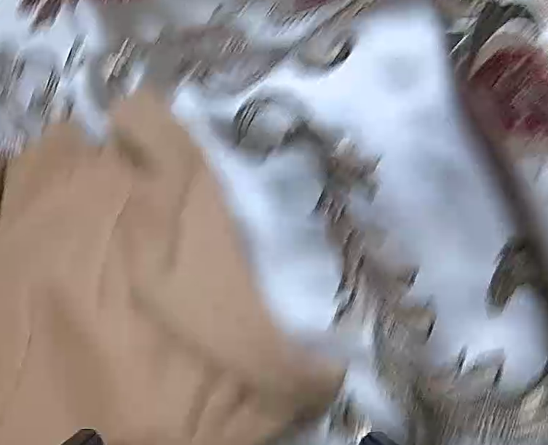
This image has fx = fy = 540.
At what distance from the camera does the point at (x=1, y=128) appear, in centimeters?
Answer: Its depth is about 43 centimeters.
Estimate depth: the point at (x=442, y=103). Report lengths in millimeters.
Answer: 175 millimeters from the camera.
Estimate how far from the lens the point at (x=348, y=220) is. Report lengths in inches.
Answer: 8 inches or so.
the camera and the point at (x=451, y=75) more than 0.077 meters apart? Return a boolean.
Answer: true
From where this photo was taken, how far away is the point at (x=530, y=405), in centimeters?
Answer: It's 13 centimeters away.
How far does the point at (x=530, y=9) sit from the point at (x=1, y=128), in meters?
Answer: Roughly 0.42 meters in a straight line.
